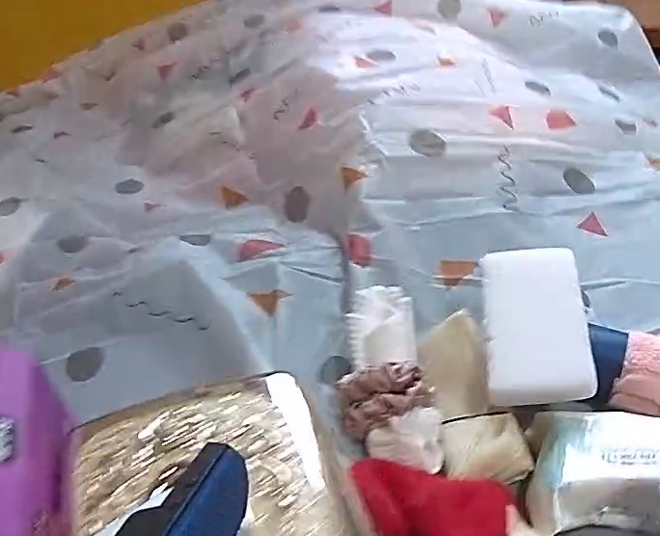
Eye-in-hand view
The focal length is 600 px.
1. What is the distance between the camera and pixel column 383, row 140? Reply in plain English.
From the lens, pixel column 383, row 140 is about 46.8 cm away.
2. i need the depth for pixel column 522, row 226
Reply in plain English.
Pixel column 522, row 226 is at a depth of 43.8 cm.
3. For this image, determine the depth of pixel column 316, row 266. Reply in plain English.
The camera is separated from pixel column 316, row 266 by 44.4 cm.
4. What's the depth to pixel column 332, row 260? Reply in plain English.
The range from the camera to pixel column 332, row 260 is 44.8 cm.
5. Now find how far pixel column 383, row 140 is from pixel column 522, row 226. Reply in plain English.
distance from pixel column 522, row 226 to pixel column 383, row 140 is roughly 13.0 cm
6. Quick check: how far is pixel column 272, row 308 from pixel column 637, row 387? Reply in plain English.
The 3D distance between pixel column 272, row 308 and pixel column 637, row 387 comes to 24.7 cm.
